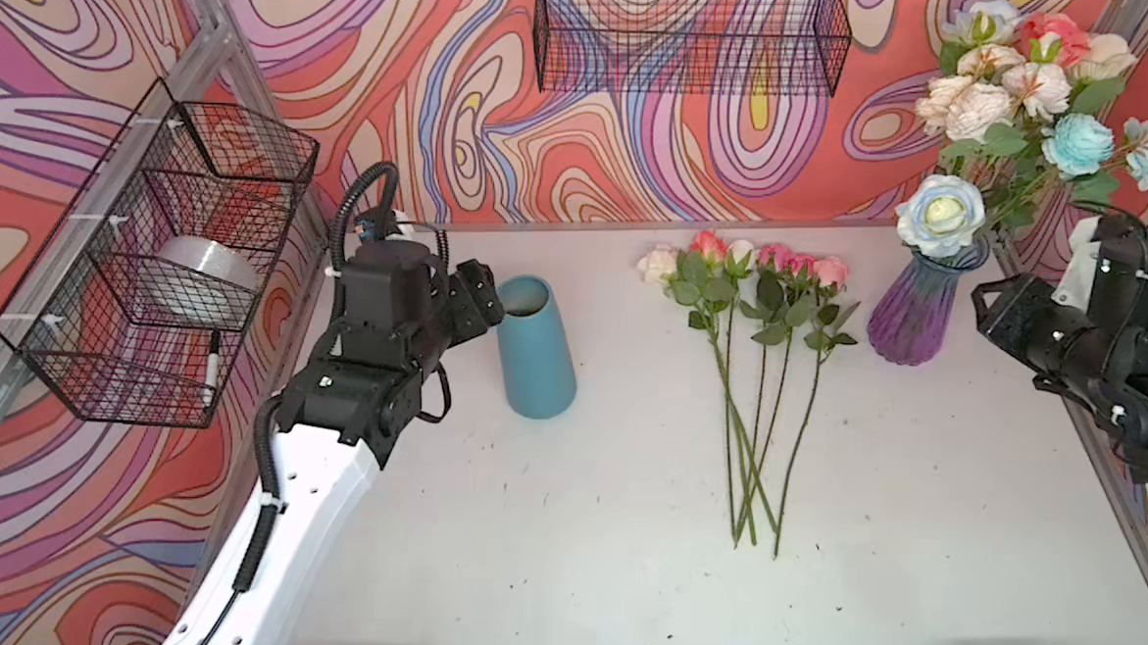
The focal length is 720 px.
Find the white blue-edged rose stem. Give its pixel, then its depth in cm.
(944, 214), 72.2 cm
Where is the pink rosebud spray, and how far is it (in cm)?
(1053, 36), 77.3 cm
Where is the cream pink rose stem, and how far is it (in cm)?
(1108, 56), 82.7 cm
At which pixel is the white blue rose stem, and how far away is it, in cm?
(989, 23), 82.5 cm
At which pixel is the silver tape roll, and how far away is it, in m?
(198, 275), 0.704 m
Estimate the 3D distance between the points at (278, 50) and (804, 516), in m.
0.957
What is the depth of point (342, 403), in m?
0.508
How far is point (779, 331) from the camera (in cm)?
106.9
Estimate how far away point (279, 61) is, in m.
1.027
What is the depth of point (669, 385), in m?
1.026
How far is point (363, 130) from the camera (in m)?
1.125
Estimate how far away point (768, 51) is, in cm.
104.6
